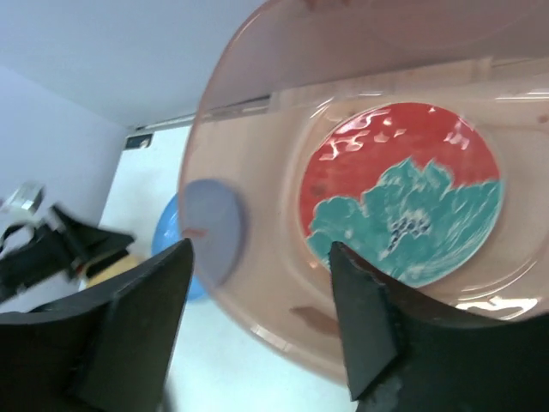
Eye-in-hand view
**Question:** what is distance of pixel (184,76) to the camera
(in centimetres) Just the number.
**Answer:** 56.8

**Question:** i need the depth for pixel (172,124)
(in centimetres) Just the number.
**Answer:** 71.6

**Question:** Where along the depth axis is pixel (135,244), counting from the camera? (in centimetres) Just the number.
**Answer:** 66.6

**Question:** How far is it from pixel (135,244) over to pixel (160,67)? (in centimetres) Just the number.
**Answer:** 33.6

**Question:** Who's farther from the camera here, pixel (53,246) or pixel (503,114)?
**Answer:** pixel (53,246)

**Question:** Distance of pixel (431,355) from the lens? (in centimetres) Just the number.
**Answer:** 5.4

**Question:** Compute the norm of the vector from pixel (503,114) to pixel (184,76). (in centimetres) Just the number.
**Answer:** 46.9

**Question:** Report the depth value at pixel (160,67). (in centimetres) Just the number.
**Answer:** 55.5

